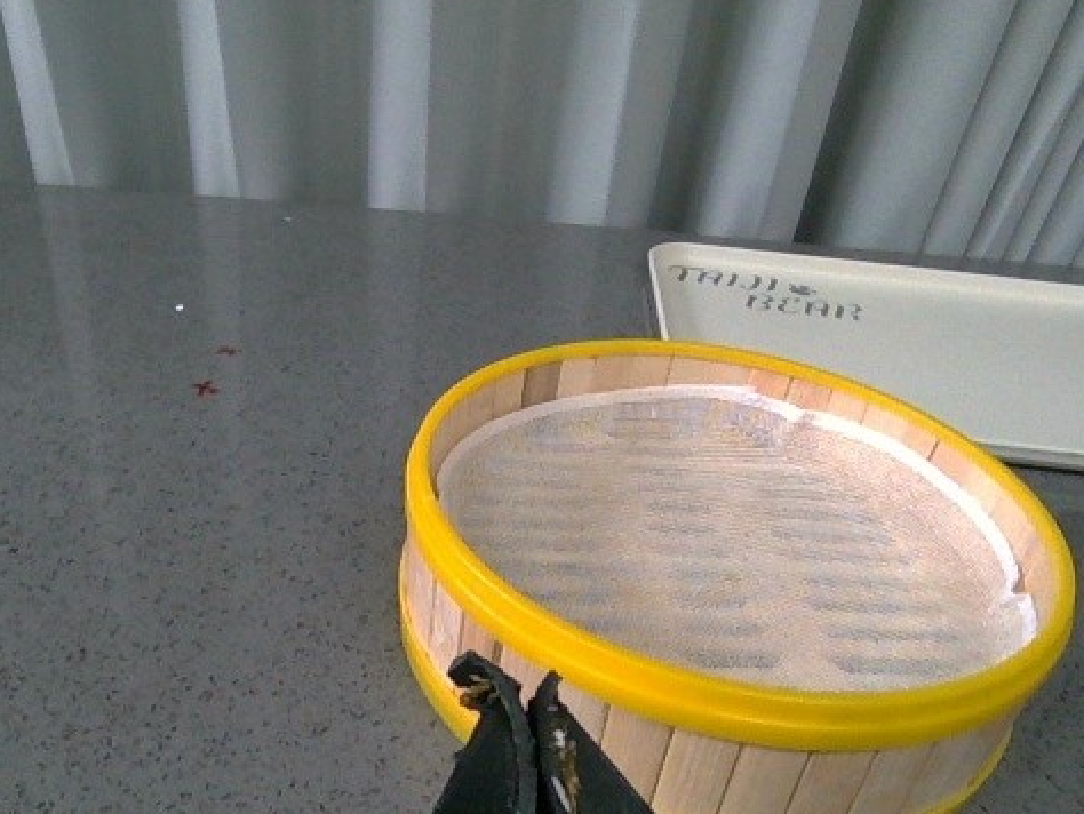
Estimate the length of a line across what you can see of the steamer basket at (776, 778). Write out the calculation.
Real span ≈ 20.4 cm
Opposite edges: (417, 435), (1008, 736)
Span in pixels = √((1008 - 417)² + (736 - 435)²) = 663 px
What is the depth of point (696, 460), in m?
0.387
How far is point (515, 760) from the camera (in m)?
0.085
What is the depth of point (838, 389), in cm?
37.8
